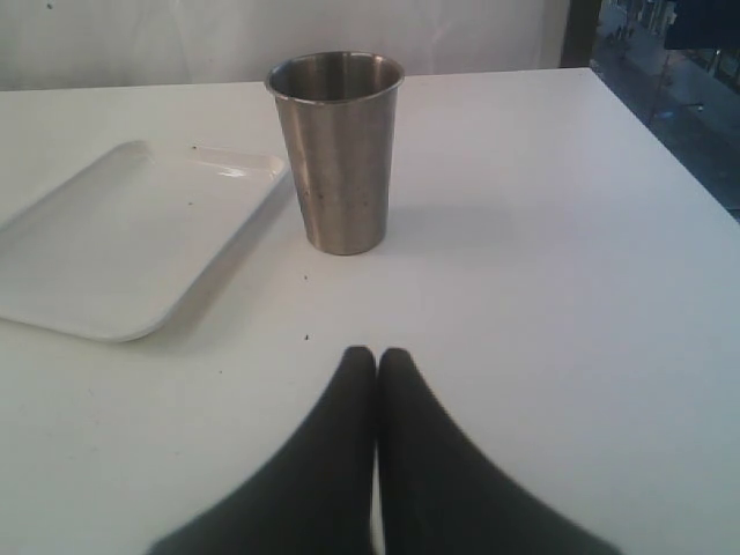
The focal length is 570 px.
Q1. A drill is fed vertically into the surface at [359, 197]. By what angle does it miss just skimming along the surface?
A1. approx. 10°

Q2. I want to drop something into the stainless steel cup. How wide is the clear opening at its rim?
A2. approx. 79 mm

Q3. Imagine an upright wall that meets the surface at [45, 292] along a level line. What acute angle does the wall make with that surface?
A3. approx. 89°

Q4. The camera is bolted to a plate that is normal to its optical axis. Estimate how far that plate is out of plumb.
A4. approx. 38°

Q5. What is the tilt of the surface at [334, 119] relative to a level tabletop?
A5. approx. 79°

